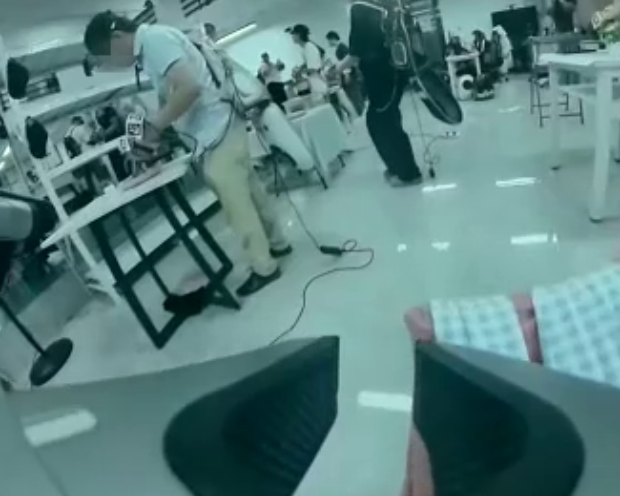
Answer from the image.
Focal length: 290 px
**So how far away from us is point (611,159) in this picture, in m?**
roughly 1.243 m

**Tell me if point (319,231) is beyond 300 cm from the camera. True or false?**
false

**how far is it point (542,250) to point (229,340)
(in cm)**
roughly 153.2 cm

